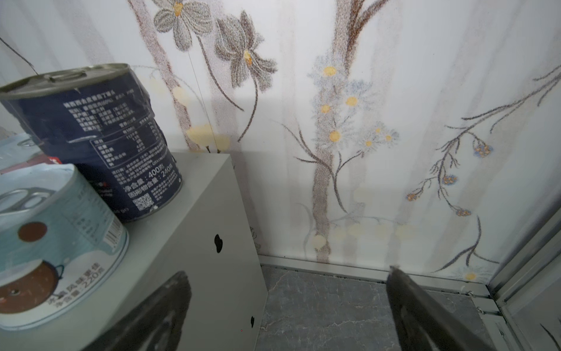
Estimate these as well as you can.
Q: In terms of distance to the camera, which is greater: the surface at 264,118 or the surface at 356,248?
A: the surface at 356,248
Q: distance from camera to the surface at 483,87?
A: 25.4 centimeters
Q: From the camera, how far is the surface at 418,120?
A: 29.8 centimeters
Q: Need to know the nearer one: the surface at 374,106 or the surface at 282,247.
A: the surface at 374,106
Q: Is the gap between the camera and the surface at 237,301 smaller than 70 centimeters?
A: yes
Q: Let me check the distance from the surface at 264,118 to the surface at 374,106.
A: 18.0 centimeters
